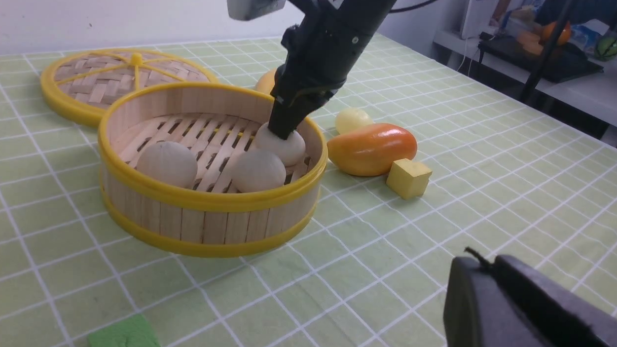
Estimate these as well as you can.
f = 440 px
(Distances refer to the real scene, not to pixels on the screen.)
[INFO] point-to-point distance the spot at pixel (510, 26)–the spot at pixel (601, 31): 25.1 centimetres
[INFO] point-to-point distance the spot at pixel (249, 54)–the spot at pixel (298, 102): 43.6 centimetres
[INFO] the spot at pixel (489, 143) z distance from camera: 70.5 centimetres
